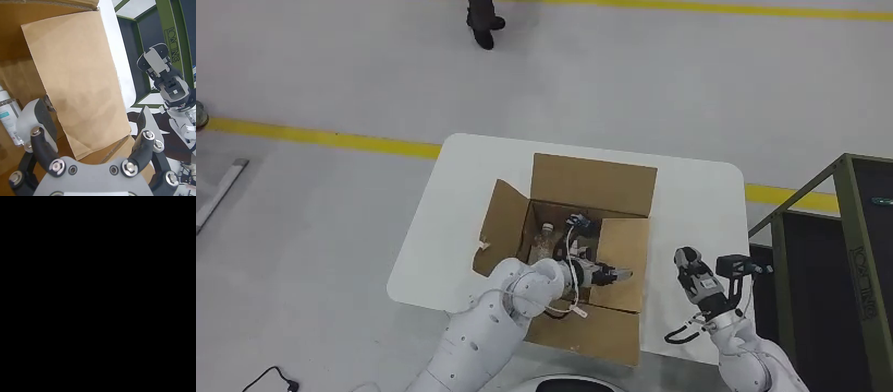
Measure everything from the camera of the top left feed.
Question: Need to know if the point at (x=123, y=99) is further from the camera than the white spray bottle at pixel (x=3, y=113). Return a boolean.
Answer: true

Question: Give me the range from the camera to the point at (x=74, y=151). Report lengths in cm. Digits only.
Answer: 16.4

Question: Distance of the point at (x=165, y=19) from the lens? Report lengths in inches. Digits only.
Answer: 17.1

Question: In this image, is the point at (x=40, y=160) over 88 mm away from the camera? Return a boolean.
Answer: false

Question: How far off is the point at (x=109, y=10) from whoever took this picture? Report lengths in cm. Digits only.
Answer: 40.6

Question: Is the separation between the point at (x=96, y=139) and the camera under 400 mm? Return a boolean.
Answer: true

